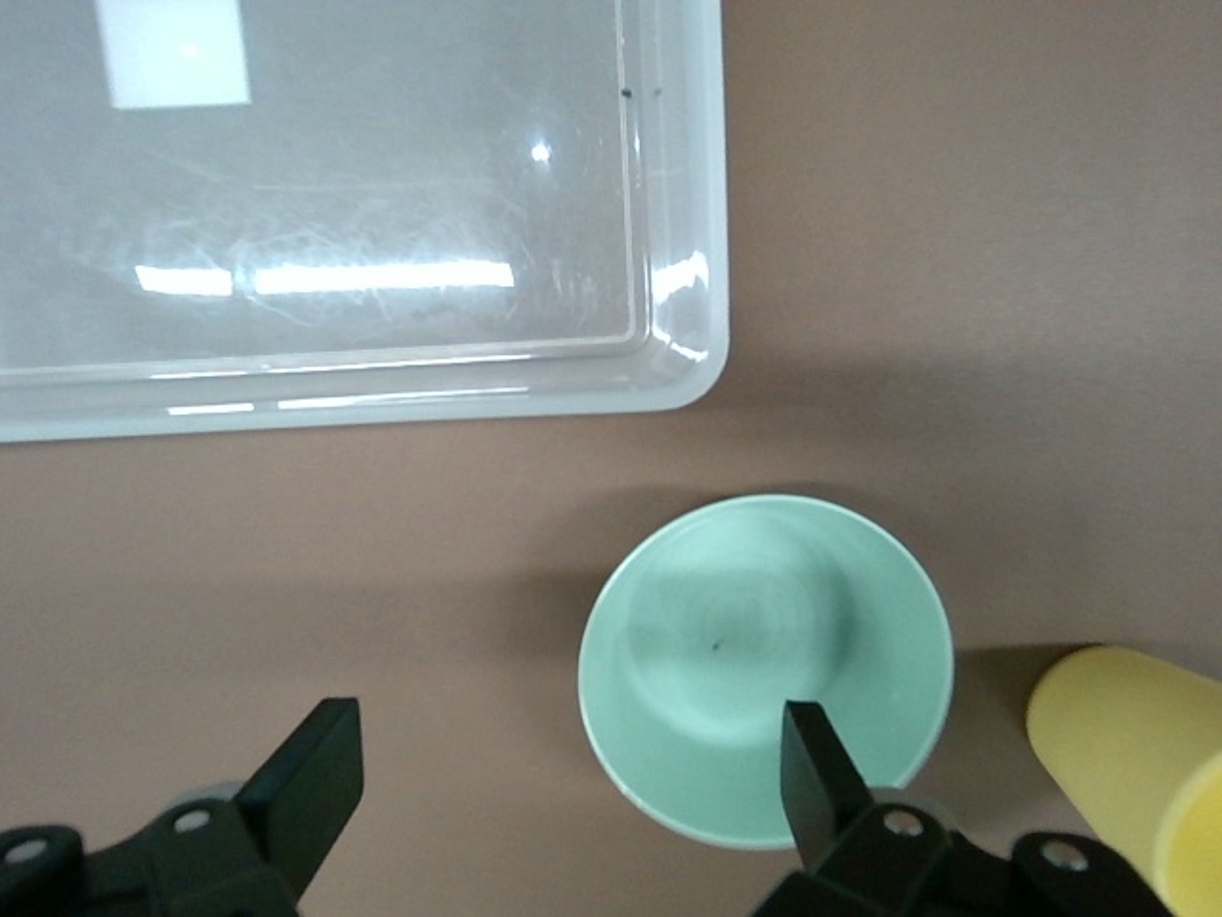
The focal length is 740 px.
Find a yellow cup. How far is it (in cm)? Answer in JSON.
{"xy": [1121, 725], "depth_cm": 23.7}
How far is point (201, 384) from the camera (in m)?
0.254
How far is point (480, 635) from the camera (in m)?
0.278
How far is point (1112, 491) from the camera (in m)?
0.274
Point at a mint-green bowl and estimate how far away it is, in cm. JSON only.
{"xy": [770, 600], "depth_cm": 27.5}
